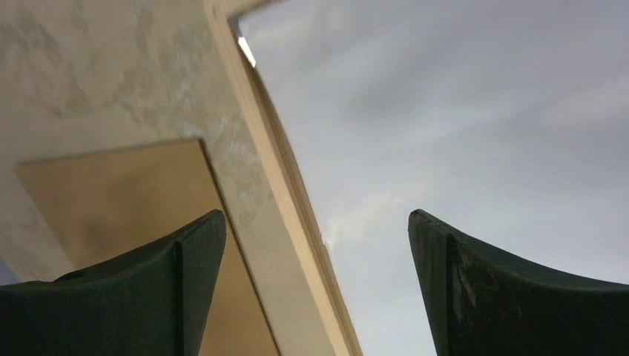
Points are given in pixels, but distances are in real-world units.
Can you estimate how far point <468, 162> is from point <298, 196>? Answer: 4.9 in
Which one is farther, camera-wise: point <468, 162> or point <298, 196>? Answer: Point <298, 196>
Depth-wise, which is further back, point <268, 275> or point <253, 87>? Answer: Point <268, 275>
